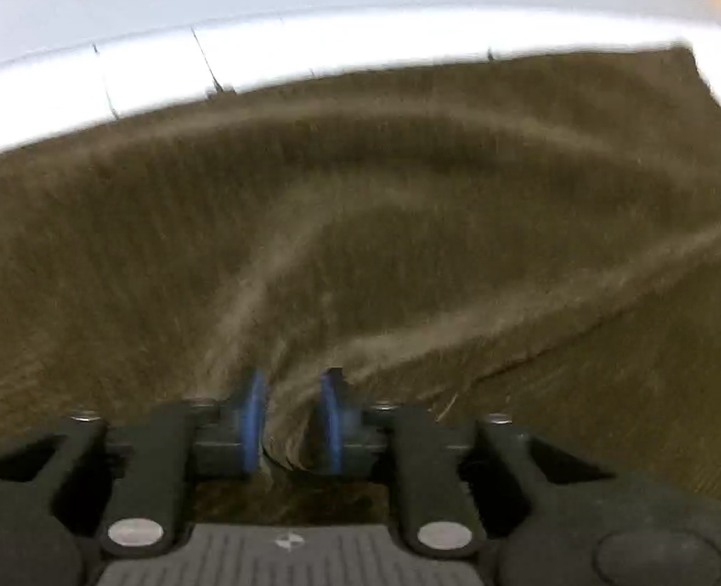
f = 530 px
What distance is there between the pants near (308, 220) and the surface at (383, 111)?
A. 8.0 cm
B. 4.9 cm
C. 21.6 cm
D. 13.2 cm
A
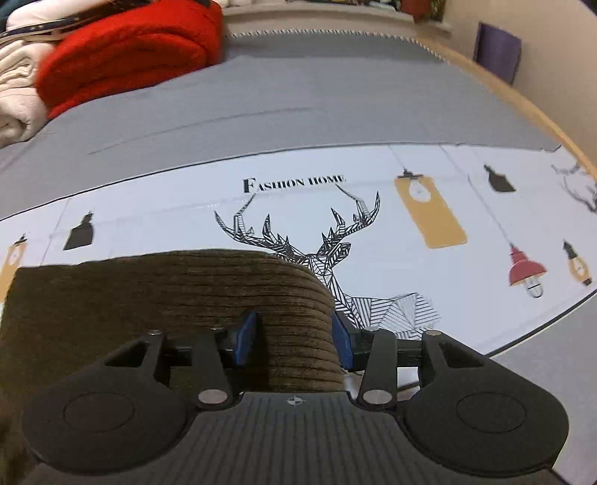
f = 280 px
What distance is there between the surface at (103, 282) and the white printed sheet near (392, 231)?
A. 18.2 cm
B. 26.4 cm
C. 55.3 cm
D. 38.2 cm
B
